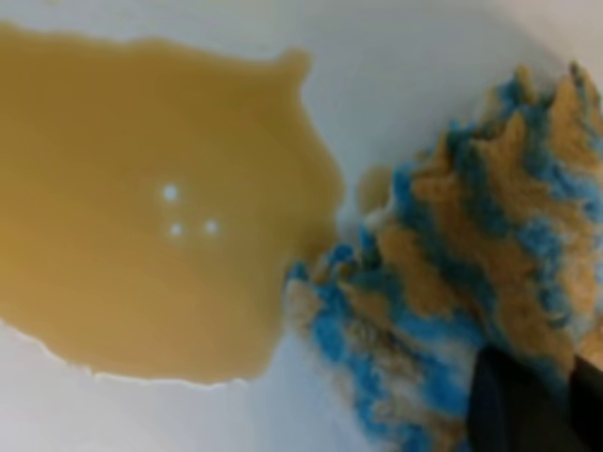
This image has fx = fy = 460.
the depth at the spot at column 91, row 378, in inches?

Close to 7.3in.

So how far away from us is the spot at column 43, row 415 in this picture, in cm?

Somewhere near 18.3cm.

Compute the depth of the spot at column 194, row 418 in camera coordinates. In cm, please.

I'd estimate 19.4cm.

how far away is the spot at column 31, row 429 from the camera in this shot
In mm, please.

Approximately 182mm.

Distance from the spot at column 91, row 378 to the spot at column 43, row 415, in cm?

About 2.2cm apart.

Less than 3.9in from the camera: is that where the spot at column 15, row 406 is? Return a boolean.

false

